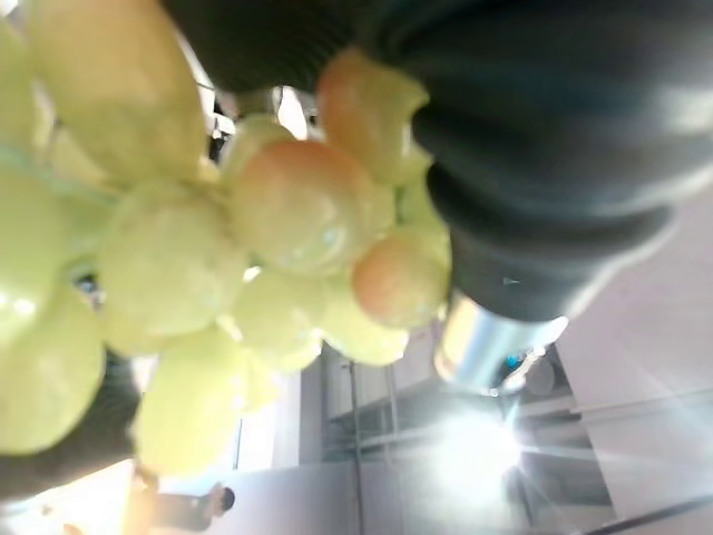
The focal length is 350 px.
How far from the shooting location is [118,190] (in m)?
0.07

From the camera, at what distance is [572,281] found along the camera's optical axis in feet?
0.21

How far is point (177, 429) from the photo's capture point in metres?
0.09

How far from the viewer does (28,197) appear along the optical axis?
0.06 meters

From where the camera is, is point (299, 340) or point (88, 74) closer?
point (88, 74)

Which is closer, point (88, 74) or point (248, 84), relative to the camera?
point (88, 74)

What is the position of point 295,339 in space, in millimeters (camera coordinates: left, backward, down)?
(17, -88, 14)

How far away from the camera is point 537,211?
5.2 centimetres

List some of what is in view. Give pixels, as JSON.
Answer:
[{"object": "grapes", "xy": [168, 256]}]

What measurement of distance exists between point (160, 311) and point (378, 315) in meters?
0.05

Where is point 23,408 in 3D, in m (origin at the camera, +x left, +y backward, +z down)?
(0.072, -0.074, 0.026)

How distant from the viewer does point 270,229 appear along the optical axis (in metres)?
0.07

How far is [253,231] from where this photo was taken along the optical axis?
69mm

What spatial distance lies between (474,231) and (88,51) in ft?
0.24

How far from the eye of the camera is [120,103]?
0.216ft

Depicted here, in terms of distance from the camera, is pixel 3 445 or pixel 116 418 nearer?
pixel 3 445

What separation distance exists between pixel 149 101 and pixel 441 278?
2.73 inches

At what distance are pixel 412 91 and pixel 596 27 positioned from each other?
3.5 centimetres
